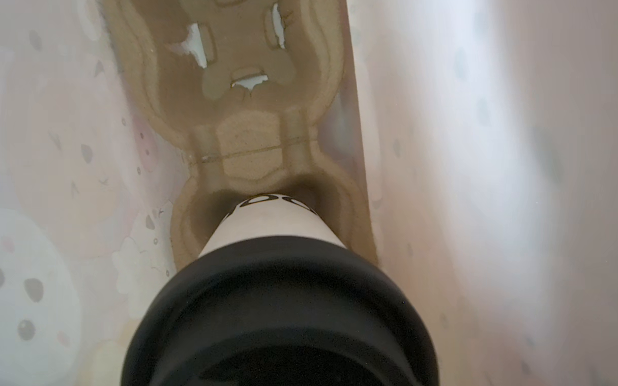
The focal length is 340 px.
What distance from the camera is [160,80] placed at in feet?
0.526

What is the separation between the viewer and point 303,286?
7.9cm

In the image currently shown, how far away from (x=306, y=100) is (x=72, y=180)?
10.8 cm

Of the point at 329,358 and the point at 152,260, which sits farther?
the point at 152,260

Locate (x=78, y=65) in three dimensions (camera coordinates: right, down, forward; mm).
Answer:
(-94, -49, 134)

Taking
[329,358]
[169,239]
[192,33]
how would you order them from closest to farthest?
[329,358]
[192,33]
[169,239]

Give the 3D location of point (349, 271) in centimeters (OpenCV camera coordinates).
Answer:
(1.0, 1.8, 8.2)

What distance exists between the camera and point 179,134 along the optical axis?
0.167 meters

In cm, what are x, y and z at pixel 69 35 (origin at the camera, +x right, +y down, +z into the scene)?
(-9.5, -5.9, 13.1)

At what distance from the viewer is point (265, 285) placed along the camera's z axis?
0.078 m

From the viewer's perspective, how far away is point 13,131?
10.0 cm

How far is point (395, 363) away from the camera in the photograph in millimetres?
73

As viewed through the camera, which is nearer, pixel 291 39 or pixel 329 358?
pixel 329 358

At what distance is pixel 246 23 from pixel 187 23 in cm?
2.9

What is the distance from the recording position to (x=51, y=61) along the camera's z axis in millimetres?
120

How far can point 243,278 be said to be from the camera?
8.0 cm

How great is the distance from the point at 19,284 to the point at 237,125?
0.110m

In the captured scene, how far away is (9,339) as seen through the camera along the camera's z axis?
89 mm

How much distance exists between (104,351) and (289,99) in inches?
5.28

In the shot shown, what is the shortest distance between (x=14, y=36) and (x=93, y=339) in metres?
0.102

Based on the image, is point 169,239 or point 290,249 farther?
point 169,239

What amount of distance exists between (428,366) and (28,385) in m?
0.113

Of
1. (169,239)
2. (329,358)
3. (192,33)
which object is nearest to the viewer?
(329,358)
